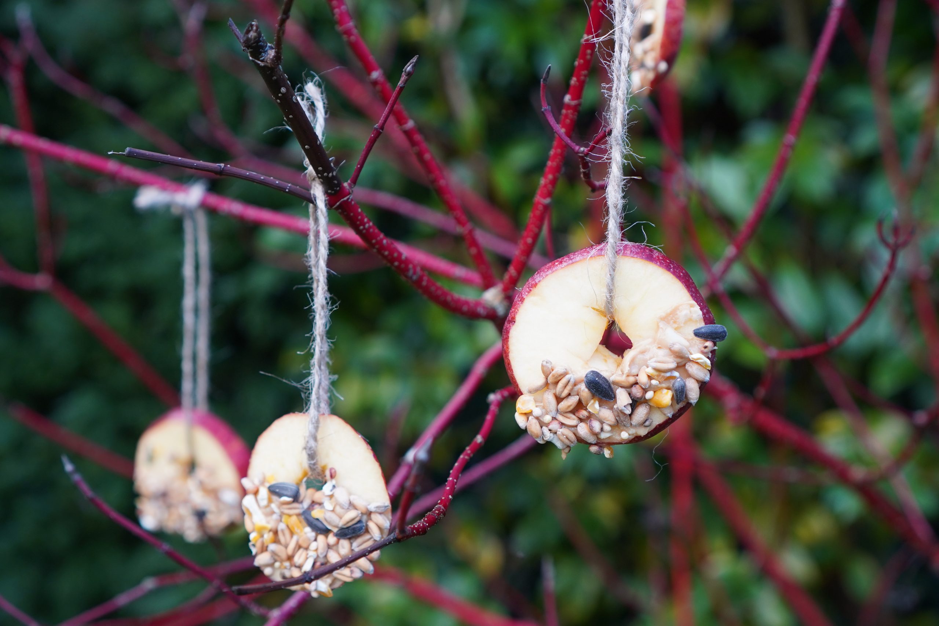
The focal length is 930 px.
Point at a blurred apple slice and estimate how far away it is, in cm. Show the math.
Location: (314, 505)
Edge pixels: (303, 413), (324, 595)
Size in pixels = √((324 - 303)² + (595 - 413)²) = 183 px
Real size ≈ 6.7 cm
Distance from the camera = focal length × real size / size in pixels = 930 × 6.7 / 183 = 34.0 cm
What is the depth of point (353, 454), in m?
0.343
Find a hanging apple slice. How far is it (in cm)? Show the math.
Location: (594, 371)
Edge pixels: (515, 405), (700, 294)
Size in pixels = √((700 - 515)² + (405 - 294)²) = 216 px
Real size ≈ 7.5 cm
Distance from the camera = focal length × real size / size in pixels = 930 × 7.5 / 216 = 32.3 cm
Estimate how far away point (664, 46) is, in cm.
39.2
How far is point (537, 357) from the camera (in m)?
0.328
